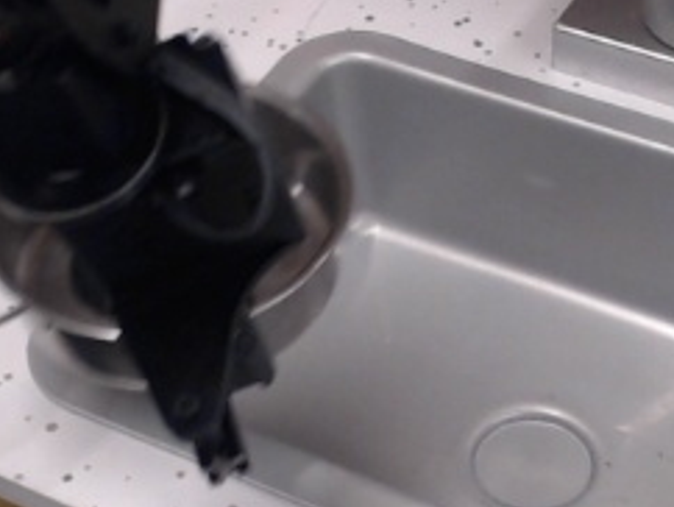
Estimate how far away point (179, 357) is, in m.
0.37
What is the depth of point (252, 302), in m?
0.44
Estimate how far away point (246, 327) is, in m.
0.39
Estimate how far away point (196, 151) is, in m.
0.34
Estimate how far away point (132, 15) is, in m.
0.33
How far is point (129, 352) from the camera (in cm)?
38.8
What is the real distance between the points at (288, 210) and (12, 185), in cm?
6.1
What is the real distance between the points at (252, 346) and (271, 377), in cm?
2.7
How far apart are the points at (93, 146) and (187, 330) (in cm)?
5.6
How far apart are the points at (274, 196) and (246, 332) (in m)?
0.04
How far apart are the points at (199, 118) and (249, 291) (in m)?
0.10
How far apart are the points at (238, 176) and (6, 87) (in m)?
0.06
